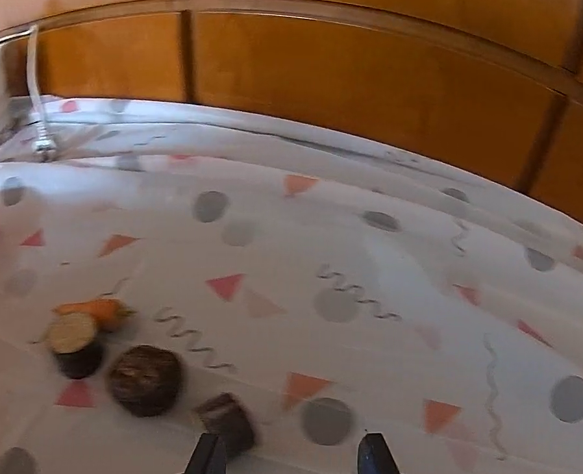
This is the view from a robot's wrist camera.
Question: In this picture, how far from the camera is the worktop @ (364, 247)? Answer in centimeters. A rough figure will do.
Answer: About 30 cm from the camera.

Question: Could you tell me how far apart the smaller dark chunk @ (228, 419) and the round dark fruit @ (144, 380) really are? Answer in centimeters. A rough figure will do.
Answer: Roughly 5 cm in a straight line.

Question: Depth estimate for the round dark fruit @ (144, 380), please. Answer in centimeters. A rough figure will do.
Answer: It's 19 cm away.

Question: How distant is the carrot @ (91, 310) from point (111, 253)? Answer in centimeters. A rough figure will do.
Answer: approx 8 cm

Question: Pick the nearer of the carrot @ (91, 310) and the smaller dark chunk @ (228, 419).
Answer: The smaller dark chunk.

